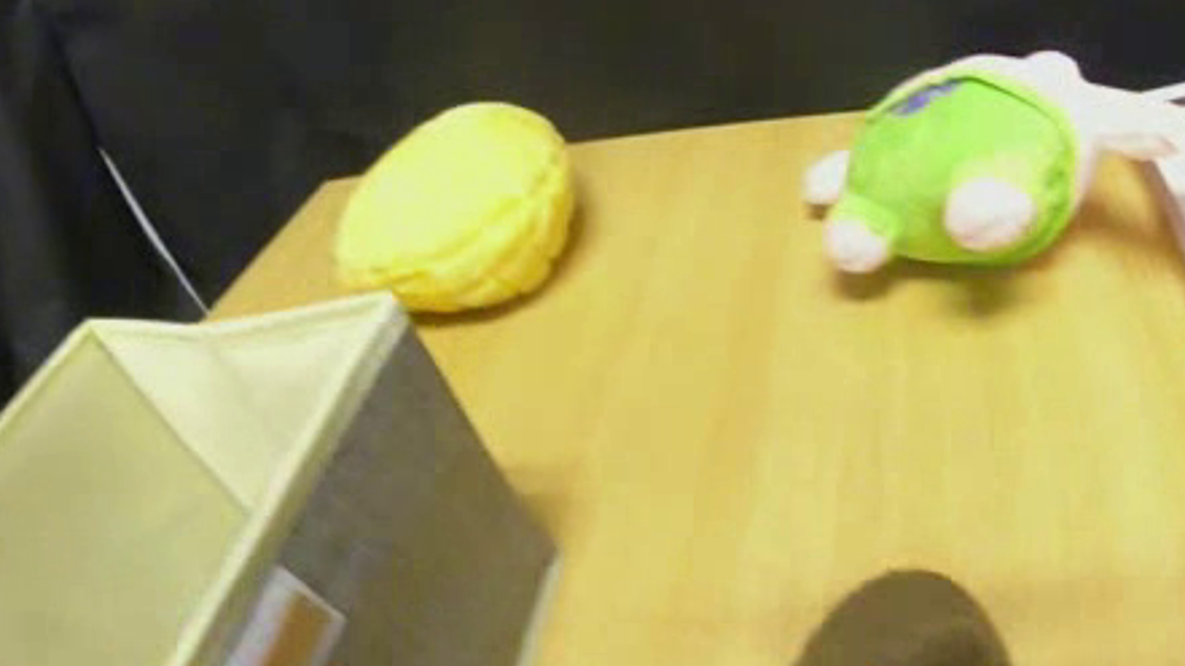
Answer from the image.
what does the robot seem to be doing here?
probably putting soft toys into a box
The yellow round plush near (458, 202) or the wooden table near (984, 460): which one is nearer the camera? Tell me briefly.
It's the wooden table.
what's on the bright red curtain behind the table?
the backdrop behind the table is black, not bright red.
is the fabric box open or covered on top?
open on top
The yellow round plush near (458, 202) width? I need it in cm. Roughly is fine. Tell me briefly.
Looks like 15cm.
